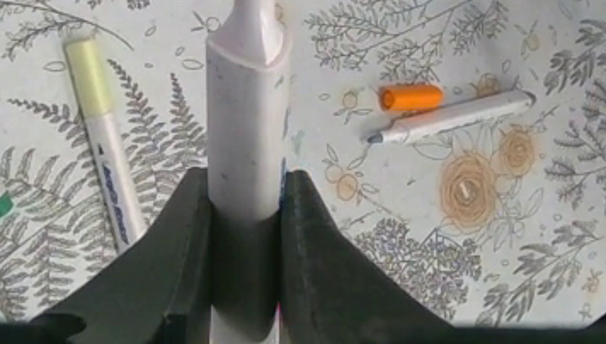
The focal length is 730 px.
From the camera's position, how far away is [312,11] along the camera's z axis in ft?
1.14

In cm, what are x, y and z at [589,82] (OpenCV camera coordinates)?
(17.2, -5.5, 44.8)

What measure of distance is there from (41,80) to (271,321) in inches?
7.70

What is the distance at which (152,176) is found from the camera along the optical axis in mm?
311

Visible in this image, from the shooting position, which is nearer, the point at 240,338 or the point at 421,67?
the point at 240,338

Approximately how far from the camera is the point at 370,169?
36.8cm

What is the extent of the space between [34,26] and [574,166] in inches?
12.39

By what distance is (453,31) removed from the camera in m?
0.39

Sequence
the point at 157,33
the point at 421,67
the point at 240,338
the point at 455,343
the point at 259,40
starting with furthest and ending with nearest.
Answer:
the point at 421,67, the point at 157,33, the point at 240,338, the point at 259,40, the point at 455,343

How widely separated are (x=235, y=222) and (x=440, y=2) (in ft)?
0.99

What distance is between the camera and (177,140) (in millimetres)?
316

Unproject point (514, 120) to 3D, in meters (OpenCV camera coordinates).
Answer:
(0.118, -0.030, 0.417)

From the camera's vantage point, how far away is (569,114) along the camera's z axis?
0.44m

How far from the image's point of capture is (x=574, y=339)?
36mm

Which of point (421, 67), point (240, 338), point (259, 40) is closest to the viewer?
point (259, 40)

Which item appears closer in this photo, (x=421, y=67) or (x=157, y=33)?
(x=157, y=33)

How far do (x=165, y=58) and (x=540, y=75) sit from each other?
0.746 ft

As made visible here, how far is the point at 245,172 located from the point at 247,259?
1.6cm

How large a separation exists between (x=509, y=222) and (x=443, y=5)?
12.5 cm

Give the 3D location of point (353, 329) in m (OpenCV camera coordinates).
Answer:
(0.005, 0.015, 0.074)

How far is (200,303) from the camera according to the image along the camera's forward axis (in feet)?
0.27

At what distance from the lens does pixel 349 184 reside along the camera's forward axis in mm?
362
